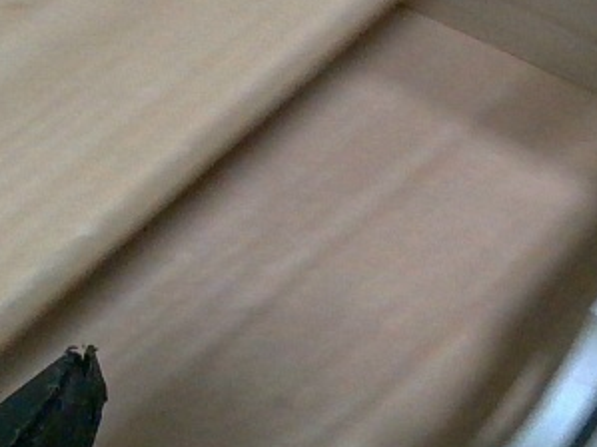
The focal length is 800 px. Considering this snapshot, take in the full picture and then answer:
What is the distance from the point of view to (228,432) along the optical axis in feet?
0.851

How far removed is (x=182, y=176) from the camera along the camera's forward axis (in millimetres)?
221

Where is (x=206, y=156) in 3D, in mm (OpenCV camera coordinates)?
(-26, -19, 225)

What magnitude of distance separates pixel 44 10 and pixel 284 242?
116 millimetres

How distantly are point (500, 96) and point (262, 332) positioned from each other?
14.1cm

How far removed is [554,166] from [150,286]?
159 millimetres

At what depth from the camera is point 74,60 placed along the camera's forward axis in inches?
9.80

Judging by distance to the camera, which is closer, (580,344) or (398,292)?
(580,344)

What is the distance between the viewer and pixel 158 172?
0.215 m

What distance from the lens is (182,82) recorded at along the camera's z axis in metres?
0.236

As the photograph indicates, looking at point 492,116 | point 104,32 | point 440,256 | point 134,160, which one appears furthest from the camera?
point 492,116

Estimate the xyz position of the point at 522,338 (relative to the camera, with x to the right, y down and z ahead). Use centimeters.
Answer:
(7.4, 3.8, 26.3)

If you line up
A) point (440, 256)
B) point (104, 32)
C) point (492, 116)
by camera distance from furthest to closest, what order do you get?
point (492, 116)
point (440, 256)
point (104, 32)

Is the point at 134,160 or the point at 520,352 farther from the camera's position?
the point at 520,352

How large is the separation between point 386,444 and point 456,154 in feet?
0.395

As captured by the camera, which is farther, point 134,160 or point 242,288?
point 242,288

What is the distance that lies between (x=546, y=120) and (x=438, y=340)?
0.355 feet

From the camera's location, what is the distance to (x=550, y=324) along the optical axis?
0.264m

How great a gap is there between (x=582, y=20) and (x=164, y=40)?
0.531 ft

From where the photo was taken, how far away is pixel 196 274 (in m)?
0.295

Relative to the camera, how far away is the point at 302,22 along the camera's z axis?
246 mm

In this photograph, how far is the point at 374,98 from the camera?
338mm

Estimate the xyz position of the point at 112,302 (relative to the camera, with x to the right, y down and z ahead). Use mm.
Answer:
(-66, 28, 291)
